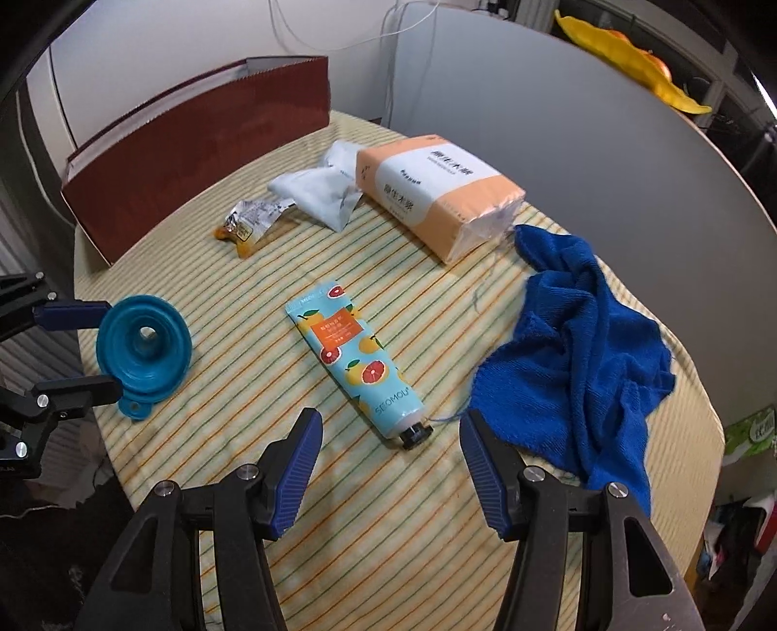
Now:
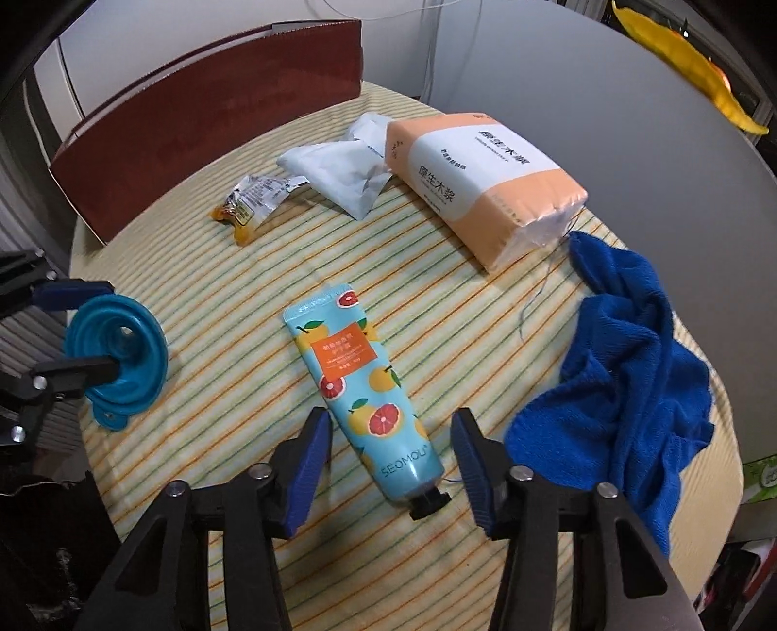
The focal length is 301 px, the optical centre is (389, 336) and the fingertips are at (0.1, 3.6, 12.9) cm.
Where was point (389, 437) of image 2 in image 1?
[379, 383]
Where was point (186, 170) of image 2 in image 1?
[183, 197]
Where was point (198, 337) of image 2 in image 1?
[213, 332]
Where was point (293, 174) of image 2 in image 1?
[282, 198]
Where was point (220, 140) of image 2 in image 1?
[211, 169]
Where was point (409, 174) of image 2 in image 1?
[376, 192]
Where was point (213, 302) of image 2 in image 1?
[224, 304]
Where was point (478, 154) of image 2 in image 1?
[430, 171]
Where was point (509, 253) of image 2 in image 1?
[460, 246]
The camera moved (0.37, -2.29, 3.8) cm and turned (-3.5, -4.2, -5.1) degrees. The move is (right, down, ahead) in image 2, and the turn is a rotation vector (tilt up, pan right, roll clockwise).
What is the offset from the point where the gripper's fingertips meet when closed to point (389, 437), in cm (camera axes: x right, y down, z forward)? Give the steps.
Same point in image 1: (379, 383)
Lens distortion: small
With the camera's turn undone = (379, 383) rotated by (3.5, 4.2, 5.1) degrees = (398, 364)
Disparity in y = 364 - 437 = -73 px
Pixels from centre = 364 - 336 = 28 px
Depth = (focal length * move down - pixels from centre * move ahead) / disparity = (301 * (-2.29) - 28 * 3.8) / (-73) = (-689.29 - 106.4) / (-73) = -795.69 / (-73) = 10.9 cm
Right of the camera = (x - centre x) * depth / focal length = (389 - 389) * 10.9 / 301 = 0.0 cm
Down from the camera = (y - centre y) * depth / focal length = (437 - 336) * 10.9 / 301 = 3.7 cm
Offset = (right, down, depth) - fingertips = (0.0, 3.7, 10.9) - (0.1, 3.6, 12.9) = (-0.1, 0.1, -2.0) cm
Is that point where the fingertips would close? yes
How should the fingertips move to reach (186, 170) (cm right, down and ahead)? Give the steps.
Same point in image 1: (183, 197)
Lens distortion: too large to triangulate
Depth ≈ 18.8 cm
Right of the camera ≈ -17.8 cm
Down from the camera ≈ -14.5 cm
Offset = (right, down, depth) - fingertips = (-17.8, -14.5, 18.8) - (0.1, 3.6, 12.9) = (-17.9, -18.1, 5.9) cm
Is that point where the fingertips would close? no
